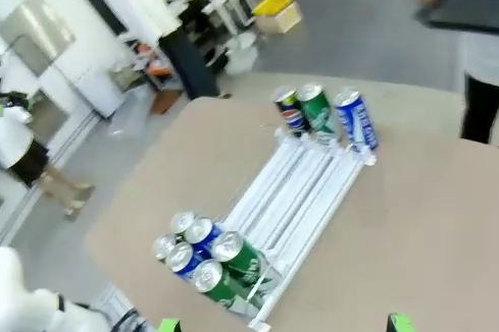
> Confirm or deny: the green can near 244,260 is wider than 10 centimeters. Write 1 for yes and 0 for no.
0
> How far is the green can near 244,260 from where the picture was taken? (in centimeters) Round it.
That's 54 centimeters.
